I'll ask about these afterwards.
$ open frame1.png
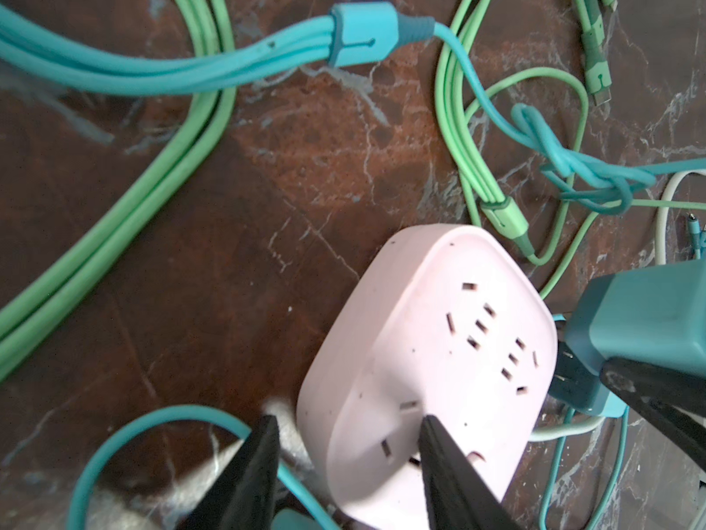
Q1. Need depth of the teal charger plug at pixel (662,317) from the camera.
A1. 10.7 centimetres.

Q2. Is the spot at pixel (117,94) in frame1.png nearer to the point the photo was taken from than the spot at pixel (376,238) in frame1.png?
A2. Yes.

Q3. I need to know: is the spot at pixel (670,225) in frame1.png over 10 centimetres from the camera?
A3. Yes.

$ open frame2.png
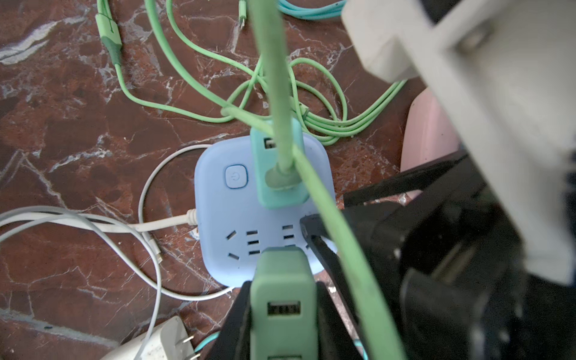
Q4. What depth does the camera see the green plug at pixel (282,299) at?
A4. 7.6 centimetres.

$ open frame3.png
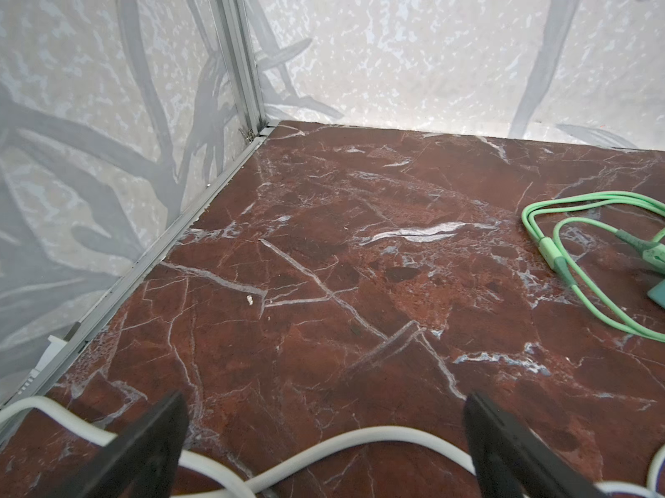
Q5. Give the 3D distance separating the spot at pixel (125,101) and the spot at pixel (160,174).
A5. 7.7 centimetres.

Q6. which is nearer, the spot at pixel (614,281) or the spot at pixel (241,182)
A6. The spot at pixel (614,281).

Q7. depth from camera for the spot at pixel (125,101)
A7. 27.7 centimetres.

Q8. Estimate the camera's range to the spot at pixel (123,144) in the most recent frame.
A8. 28.2 centimetres.

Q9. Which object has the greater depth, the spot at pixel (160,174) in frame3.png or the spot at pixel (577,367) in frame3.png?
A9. The spot at pixel (160,174) in frame3.png.

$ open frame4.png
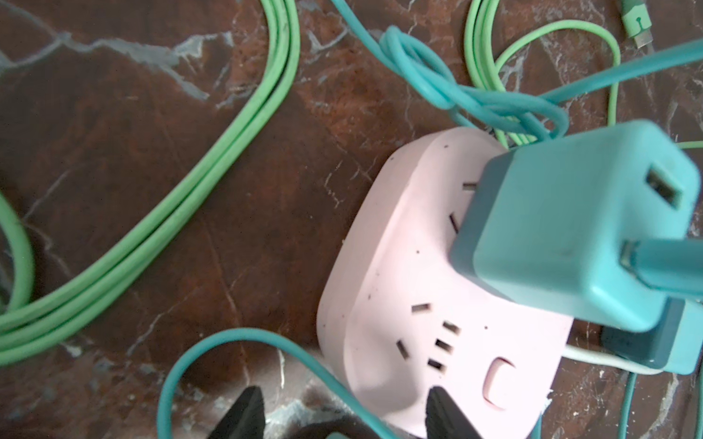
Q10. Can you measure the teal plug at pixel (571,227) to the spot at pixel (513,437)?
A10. 9.1 centimetres.

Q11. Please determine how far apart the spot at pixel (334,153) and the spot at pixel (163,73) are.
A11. 6.0 centimetres.

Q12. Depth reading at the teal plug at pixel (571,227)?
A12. 7.1 centimetres.

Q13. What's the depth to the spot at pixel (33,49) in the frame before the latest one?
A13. 20.5 centimetres.

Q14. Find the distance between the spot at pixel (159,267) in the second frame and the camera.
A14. 17.1 centimetres.

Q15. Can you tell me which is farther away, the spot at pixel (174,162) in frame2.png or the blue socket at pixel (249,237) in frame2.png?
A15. The spot at pixel (174,162) in frame2.png.

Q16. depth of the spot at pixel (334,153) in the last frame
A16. 12.2 centimetres.

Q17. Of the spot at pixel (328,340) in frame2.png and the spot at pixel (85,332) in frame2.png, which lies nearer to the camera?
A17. The spot at pixel (328,340) in frame2.png.

